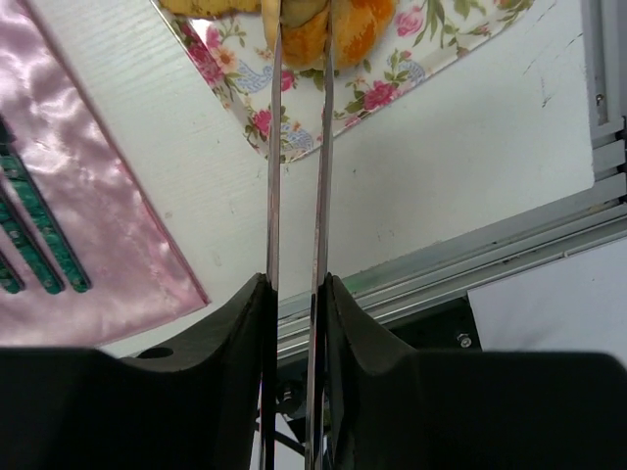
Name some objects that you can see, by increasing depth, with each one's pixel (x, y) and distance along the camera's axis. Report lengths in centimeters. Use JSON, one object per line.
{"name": "orange bread roll", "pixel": [358, 24], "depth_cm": 22.0}
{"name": "green chopstick", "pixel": [13, 166], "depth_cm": 26.9}
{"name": "green chopstick", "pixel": [17, 230], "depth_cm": 28.6}
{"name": "green chopstick", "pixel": [10, 280], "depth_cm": 30.6}
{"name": "pink satin cloth", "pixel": [140, 280], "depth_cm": 31.7}

